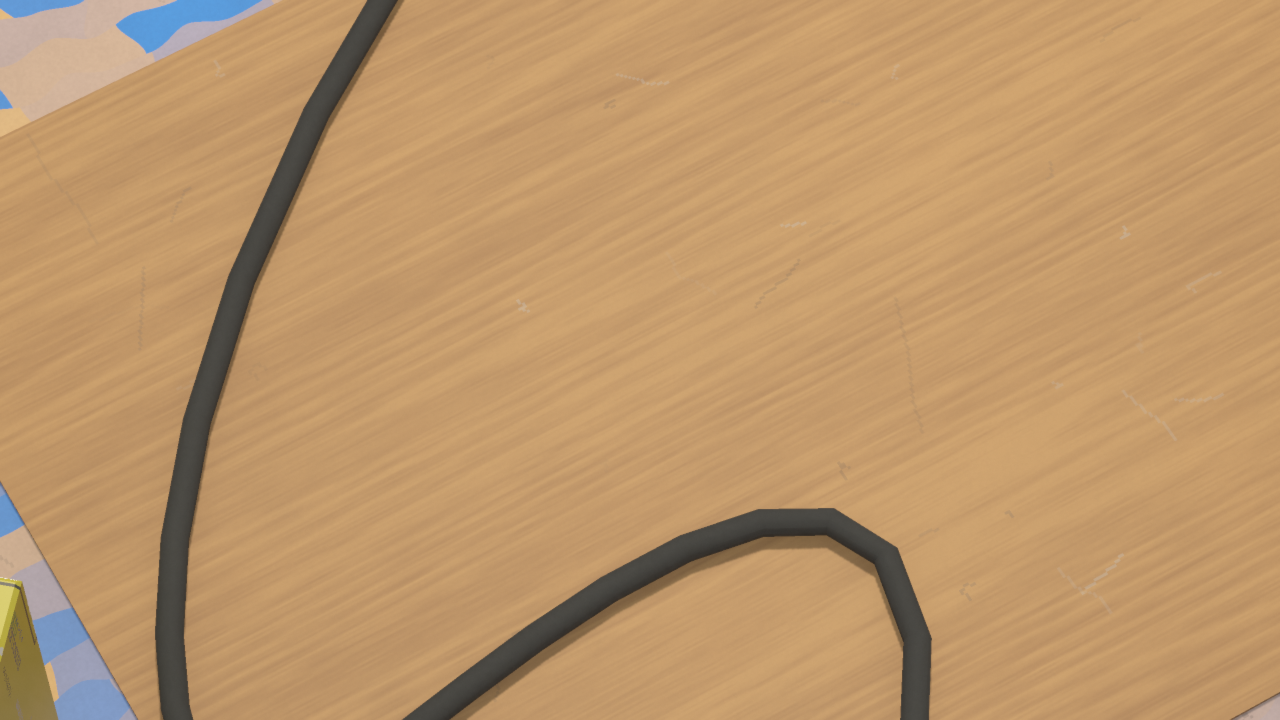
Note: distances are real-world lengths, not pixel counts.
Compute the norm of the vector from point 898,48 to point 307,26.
10.9 cm.

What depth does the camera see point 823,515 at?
85.0 cm.

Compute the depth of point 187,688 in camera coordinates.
83.7 cm.

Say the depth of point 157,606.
84.4 cm.

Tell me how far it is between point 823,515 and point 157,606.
11.7 cm.

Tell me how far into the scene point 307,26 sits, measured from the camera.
90.2 cm.

